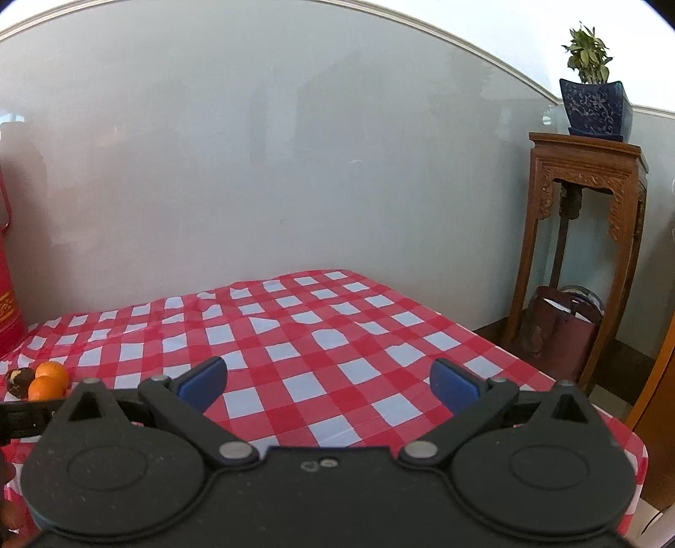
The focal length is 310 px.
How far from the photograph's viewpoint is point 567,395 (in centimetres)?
6.9

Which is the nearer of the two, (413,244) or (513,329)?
(413,244)

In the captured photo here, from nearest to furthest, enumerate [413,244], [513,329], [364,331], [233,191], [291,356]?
[291,356] < [364,331] < [233,191] < [413,244] < [513,329]

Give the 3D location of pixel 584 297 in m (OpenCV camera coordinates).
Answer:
(0.756, 0.033, 0.704)

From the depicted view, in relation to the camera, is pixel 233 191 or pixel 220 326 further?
pixel 233 191

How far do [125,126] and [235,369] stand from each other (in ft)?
1.289

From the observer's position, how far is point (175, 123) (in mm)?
390

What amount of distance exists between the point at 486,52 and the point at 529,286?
0.754m

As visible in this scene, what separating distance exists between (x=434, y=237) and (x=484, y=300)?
30.9cm

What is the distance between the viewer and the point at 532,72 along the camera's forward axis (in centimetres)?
70.2

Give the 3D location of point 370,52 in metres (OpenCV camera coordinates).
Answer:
(0.080, -0.452, 0.479)

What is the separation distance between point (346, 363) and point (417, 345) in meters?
0.082

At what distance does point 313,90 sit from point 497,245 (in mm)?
640

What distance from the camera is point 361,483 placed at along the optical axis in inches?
1.89

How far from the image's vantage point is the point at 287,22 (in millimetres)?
399

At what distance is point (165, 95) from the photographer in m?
0.366

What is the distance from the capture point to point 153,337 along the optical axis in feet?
1.095

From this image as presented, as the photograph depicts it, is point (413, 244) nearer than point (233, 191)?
No

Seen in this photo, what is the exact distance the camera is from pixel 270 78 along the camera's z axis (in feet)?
1.402

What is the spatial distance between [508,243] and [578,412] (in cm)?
90.4

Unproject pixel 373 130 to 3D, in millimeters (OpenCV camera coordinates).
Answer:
(83, -292, 534)

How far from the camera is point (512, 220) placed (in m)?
0.803

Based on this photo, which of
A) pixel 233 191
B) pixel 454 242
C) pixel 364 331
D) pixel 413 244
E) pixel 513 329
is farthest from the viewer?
pixel 513 329
